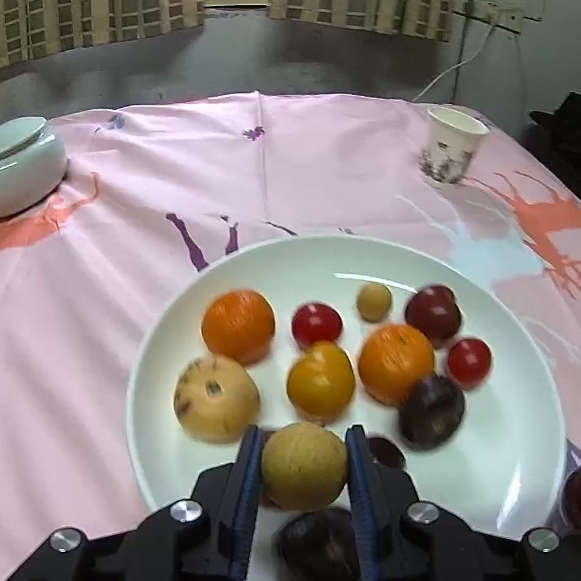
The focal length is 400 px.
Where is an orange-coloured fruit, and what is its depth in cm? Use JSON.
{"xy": [238, 324], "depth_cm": 22.7}
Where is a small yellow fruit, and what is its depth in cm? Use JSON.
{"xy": [303, 457], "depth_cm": 10.7}
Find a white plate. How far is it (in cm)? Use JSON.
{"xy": [496, 474], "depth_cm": 20.9}
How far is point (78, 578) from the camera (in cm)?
5.5
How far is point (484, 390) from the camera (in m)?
0.247
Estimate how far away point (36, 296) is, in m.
0.277
